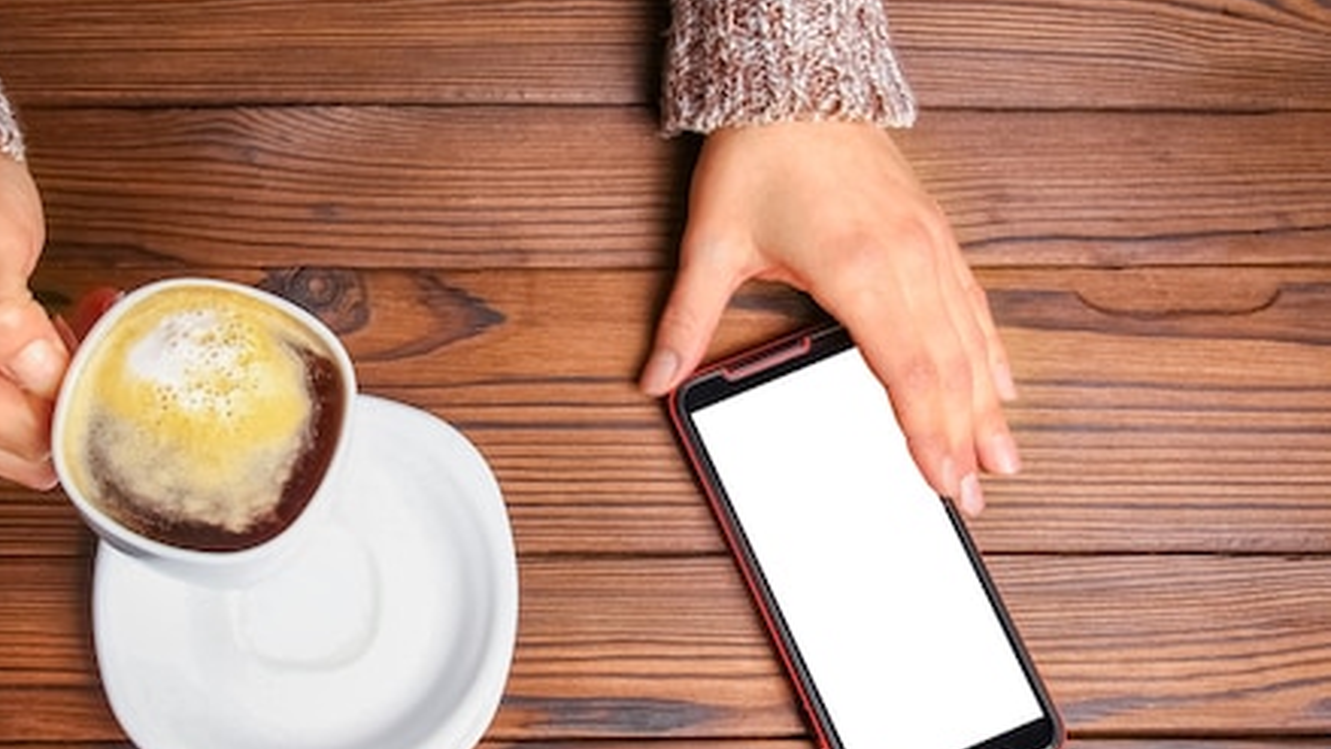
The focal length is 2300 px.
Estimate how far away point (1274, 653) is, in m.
0.763
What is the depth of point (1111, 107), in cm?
79.9
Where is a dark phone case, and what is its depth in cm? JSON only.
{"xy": [777, 623], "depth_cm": 75.1}
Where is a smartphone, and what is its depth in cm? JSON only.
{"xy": [865, 580], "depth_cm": 75.3}
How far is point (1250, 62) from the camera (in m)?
0.807
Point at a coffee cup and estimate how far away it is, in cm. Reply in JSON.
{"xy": [204, 429], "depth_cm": 60.3}
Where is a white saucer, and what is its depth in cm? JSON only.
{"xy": [328, 635], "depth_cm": 73.4}
